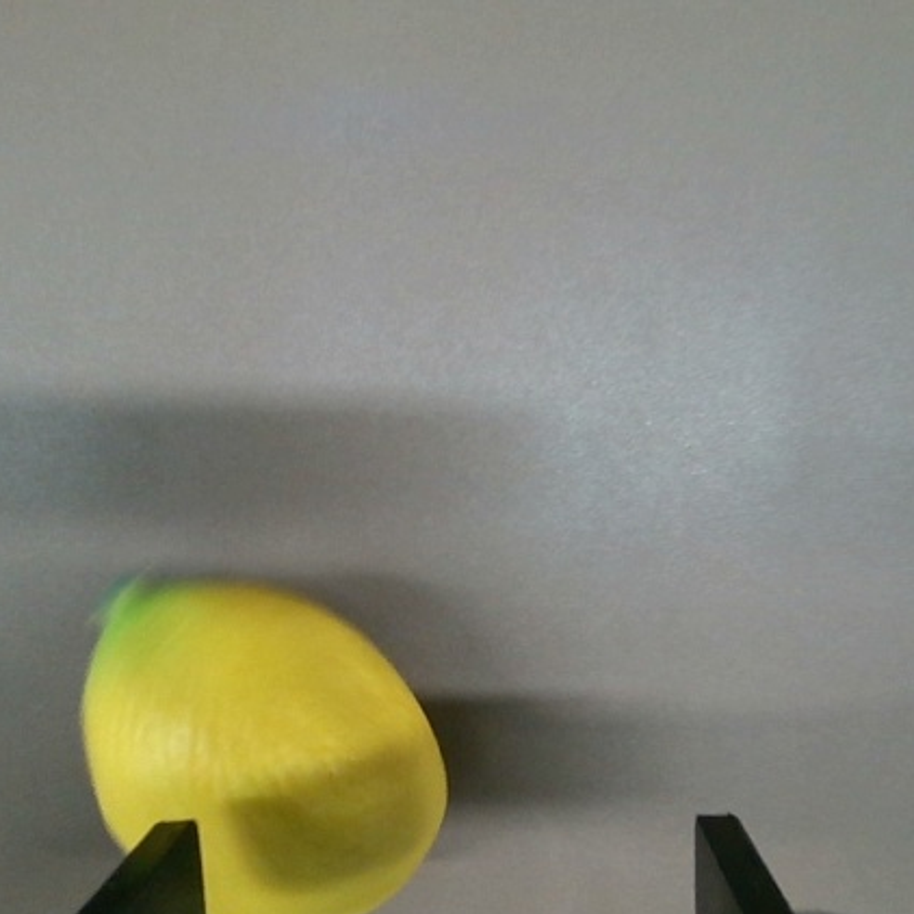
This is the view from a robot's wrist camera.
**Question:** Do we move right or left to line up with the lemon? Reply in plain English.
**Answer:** To center on the lemon, the arm must translate left.

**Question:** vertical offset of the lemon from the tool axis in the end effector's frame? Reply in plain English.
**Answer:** To line the gripper up with the lemon in its own frame, it must move 15 millimeters up.

